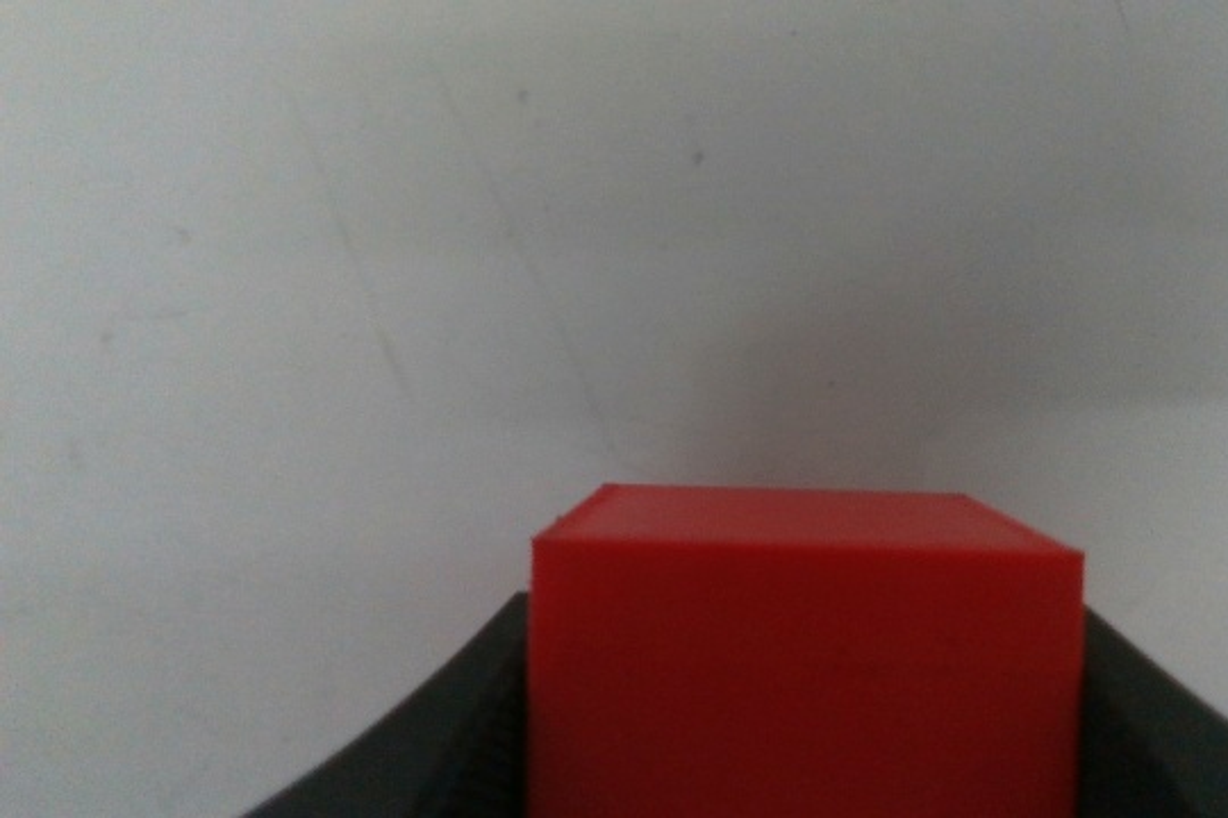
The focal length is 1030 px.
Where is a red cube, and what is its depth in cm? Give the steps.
Pixel: (806, 660)
Edges: (528, 652), (1081, 652)
Size in pixels = 1081 − 528 = 553 px
Actual size ≈ 5.3 cm
Depth = focal length × actual size ÷ size in pixels = 1030 × 5.3 ÷ 553 = 9.9 cm
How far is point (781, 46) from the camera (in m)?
0.166
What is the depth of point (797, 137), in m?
0.165
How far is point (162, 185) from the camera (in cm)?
16.2
